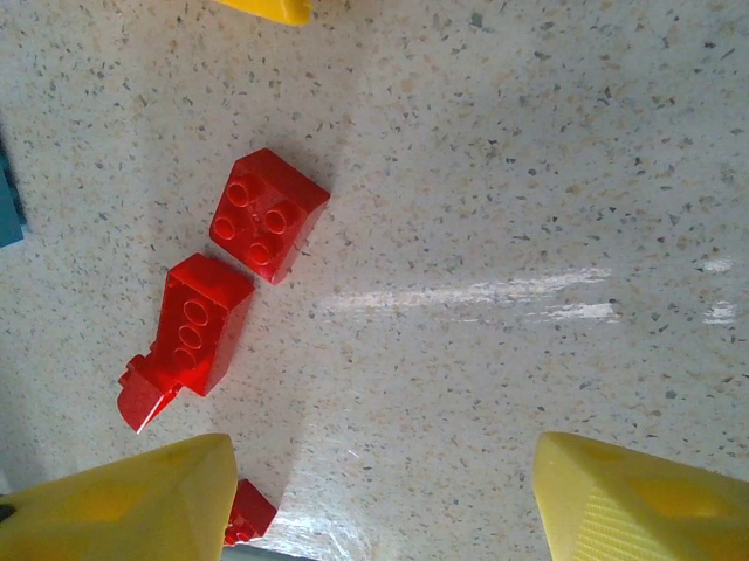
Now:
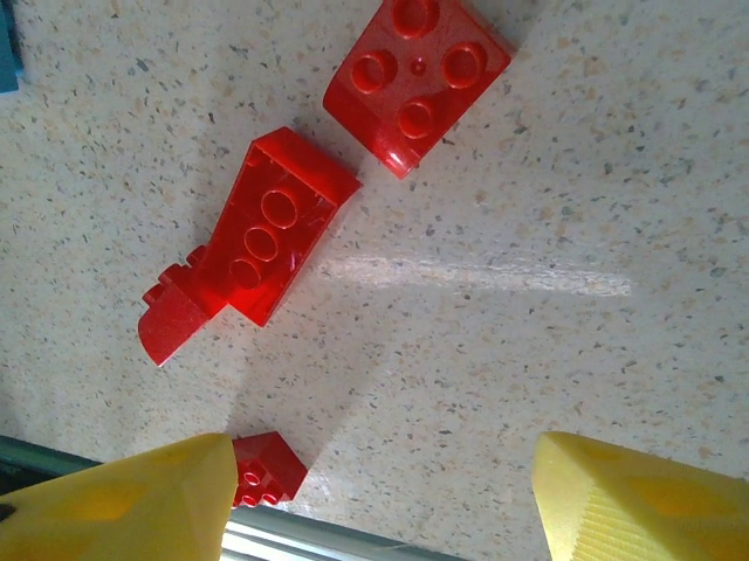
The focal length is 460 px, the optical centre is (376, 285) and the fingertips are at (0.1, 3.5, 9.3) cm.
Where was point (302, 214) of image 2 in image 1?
[211, 315]
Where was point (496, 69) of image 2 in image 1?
[301, 218]
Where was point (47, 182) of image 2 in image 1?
[51, 298]
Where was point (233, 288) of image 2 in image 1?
[179, 369]
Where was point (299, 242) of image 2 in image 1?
[214, 334]
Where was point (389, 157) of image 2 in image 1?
[260, 273]
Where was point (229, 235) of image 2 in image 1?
[168, 332]
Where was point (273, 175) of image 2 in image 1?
[187, 291]
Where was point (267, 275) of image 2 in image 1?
[200, 358]
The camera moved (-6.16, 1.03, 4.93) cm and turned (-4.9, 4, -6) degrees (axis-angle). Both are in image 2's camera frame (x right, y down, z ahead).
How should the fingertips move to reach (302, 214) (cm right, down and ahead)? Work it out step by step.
In image 1: (211, 315)
Lens distortion: small
With the camera's turn undone = (211, 315) rotated by (4.9, -4, 6) degrees = (174, 256)
Shift in x = 174 - 302 = -128 px
Pixels from centre = 174 - 376 = -202 px
Depth = (focal length × move right - pixels from centre × move ahead) / shift = (460 × (-6.16) - (-202) × 4.93) / (-128) = (-2833.6 - (-995.86)) / (-128) = -1837.74 / (-128) = 14.4 cm
Right of the camera = (x - centre x) × depth / focal length = (302 - 376) × 14.4 / 460 = -2.3 cm
Down from the camera = (y - centre y) × depth / focal length = (214 - 285) × 14.4 / 460 = -2.2 cm
From the fingertips = (right, down, depth) - fingertips = (-2.3, -2.2, 14.4) - (0.1, 3.5, 9.3) = (-2.4, -5.7, 5.1) cm
Would closing now pinch that exact spot? no
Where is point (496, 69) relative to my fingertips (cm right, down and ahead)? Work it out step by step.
In image 1: (301, 218)
Lens distortion: small
With the camera's turn undone = (301, 218) rotated by (4.9, -4, 6) degrees = (276, 167)
Shift in x = 276 - 496 = -220 px
Pixels from centre = 276 - 376 = -100 px
Depth = (focal length × move right - pixels from centre × move ahead) / shift = (460 × (-6.16) - (-100) × 4.93) / (-220) = (-2833.6 - (-493)) / (-220) = -2340.6 / (-220) = 10.6 cm
Right of the camera = (x - centre x) × depth / focal length = (496 - 376) × 10.6 / 460 = 2.8 cm
Down from the camera = (y - centre y) × depth / focal length = (69 - 285) × 10.6 / 460 = -5.0 cm
From the fingertips = (right, down, depth) - fingertips = (2.8, -5.0, 10.6) - (0.1, 3.5, 9.3) = (2.7, -8.5, 1.3) cm
Would closing now pinch that exact spot? no
